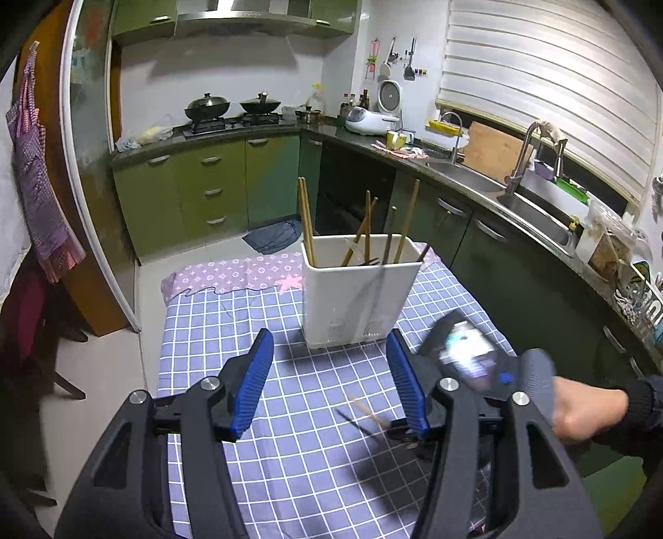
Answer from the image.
Does the gap between the lens and the surface at (460, 259) exceed 40 cm? Write 1 for yes and 0 for no. Answer: 1
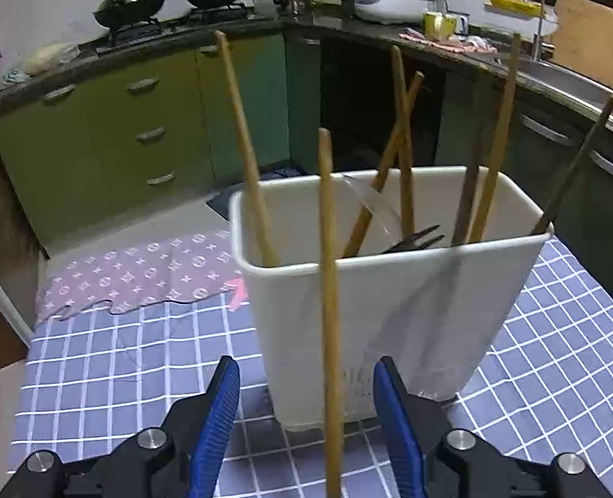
Does the gap between the lens and the surface at (496, 172) exceed 9 cm? Write 1 for yes and 0 for no. Answer: 1
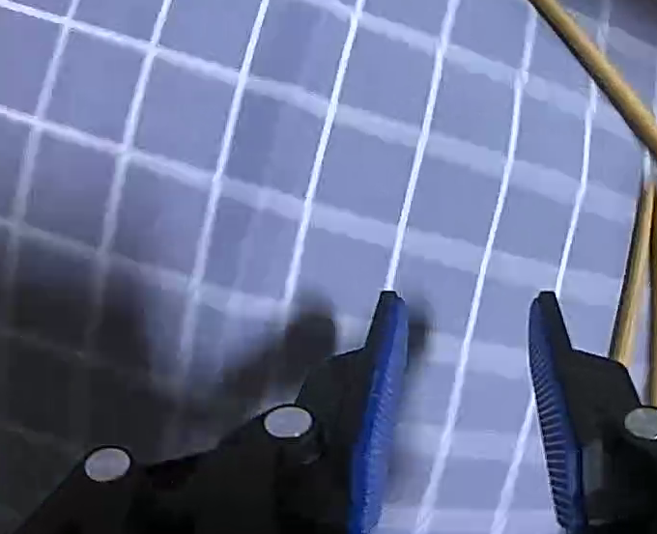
Does the gap between the lens and the surface at (389, 387) exceed 7.2 cm? Write 1 for yes and 0 for no. Answer: 1
